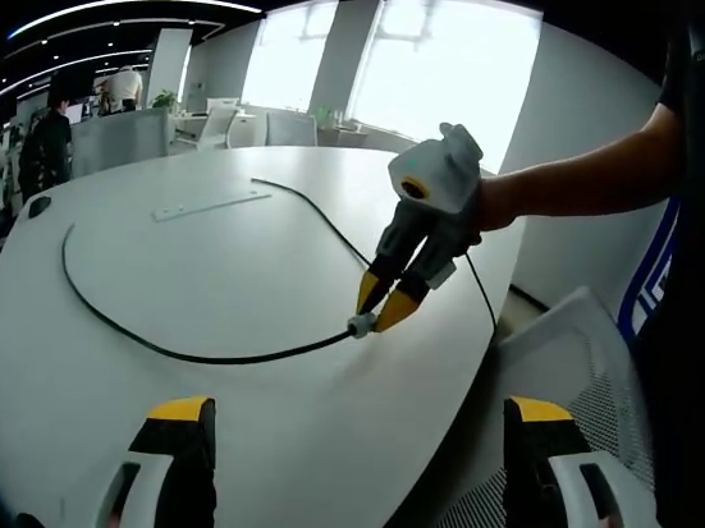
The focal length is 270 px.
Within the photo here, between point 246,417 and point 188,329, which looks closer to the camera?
point 246,417

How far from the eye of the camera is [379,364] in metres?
0.29

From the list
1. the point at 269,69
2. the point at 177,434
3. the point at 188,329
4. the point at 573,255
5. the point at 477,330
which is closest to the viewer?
the point at 177,434

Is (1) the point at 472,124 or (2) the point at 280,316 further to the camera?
(1) the point at 472,124

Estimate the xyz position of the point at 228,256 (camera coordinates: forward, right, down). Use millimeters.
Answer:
(392, -193, -14)

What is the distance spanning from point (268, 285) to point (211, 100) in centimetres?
377.6

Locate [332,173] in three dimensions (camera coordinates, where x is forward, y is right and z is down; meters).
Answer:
(0.981, -0.078, -0.343)

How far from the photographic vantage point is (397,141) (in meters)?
2.54

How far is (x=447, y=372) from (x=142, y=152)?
122.0 cm

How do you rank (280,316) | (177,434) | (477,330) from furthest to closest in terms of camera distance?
(477,330) > (280,316) > (177,434)

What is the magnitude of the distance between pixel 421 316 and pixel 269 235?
0.30 metres

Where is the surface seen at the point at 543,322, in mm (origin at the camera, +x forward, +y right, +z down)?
(304, 266, 78)

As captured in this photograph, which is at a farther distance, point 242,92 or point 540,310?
point 242,92

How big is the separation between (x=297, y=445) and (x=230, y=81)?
601.0 cm

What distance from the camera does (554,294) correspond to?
1980 mm

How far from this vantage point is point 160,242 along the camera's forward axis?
14.87 inches

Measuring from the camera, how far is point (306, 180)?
81.8 cm

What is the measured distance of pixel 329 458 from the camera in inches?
7.26

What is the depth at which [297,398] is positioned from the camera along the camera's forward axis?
0.23 metres

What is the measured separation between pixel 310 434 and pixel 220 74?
6.54 meters

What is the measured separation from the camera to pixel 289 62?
10.600 ft

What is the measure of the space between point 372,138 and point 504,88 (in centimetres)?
147.7

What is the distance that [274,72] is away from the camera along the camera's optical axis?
3.46 metres
